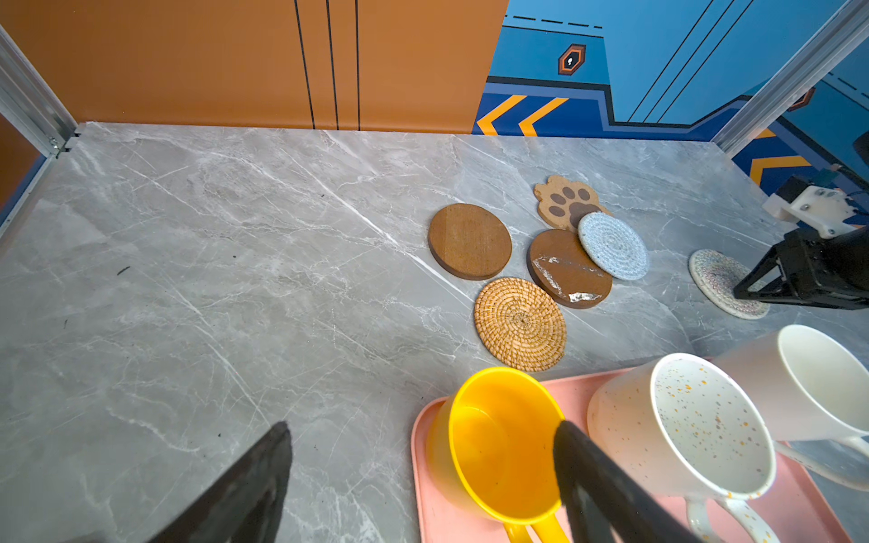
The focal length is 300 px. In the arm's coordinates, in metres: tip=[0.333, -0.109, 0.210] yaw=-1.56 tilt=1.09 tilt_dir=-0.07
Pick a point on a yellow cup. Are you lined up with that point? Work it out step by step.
Yellow cup: at (494, 446)
Where the gripper would land if it went straight down: (382, 478)
Offset right in the image ≈ 0.095 m
Offset up in the image ≈ 0.021 m
Image right, in the arm's axes = (cos(yaw), sin(yaw)) = (cos(-1.56), sin(-1.56)) = (0.011, -1.000)
Image up, in the arm's axes = (-sin(yaw), cos(yaw)) = (1.000, 0.011)
Move = offset right × image right + offset up × image up = 0.095 × (0.011, -1.000) + 0.021 × (1.000, 0.011) = (0.022, -0.095) m
Goal = tip + move = (0.333, -0.109) + (0.022, -0.095) = (0.355, -0.204) m
Length of the move = √(0.022² + (-0.095)²) = 0.098 m
Lined up (within 0.02 m)? 0.098 ≥ 0.02, so no
